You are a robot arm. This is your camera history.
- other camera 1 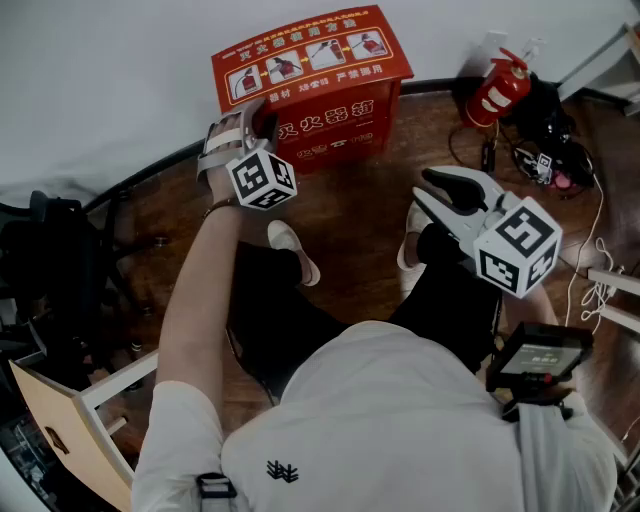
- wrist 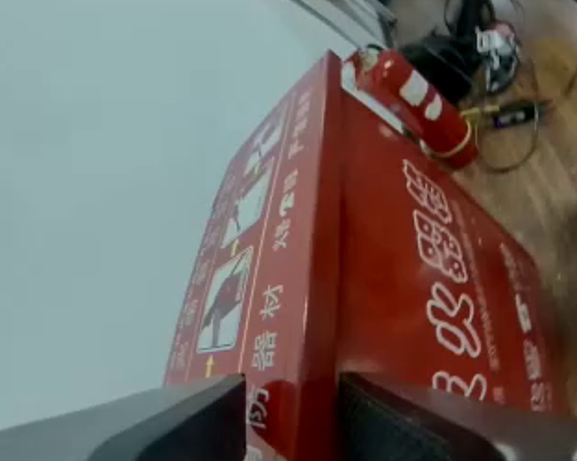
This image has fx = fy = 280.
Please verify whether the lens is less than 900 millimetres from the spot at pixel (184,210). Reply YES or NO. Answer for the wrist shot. YES
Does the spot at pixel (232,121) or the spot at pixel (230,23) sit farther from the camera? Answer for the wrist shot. the spot at pixel (230,23)
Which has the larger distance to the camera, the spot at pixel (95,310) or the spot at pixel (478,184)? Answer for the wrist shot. the spot at pixel (478,184)
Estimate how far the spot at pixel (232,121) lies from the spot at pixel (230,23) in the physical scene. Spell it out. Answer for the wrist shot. three hundred forty millimetres
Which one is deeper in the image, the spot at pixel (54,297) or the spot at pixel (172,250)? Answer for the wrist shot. the spot at pixel (172,250)
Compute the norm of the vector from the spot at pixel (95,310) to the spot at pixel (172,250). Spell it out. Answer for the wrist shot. one hundred twenty-one millimetres
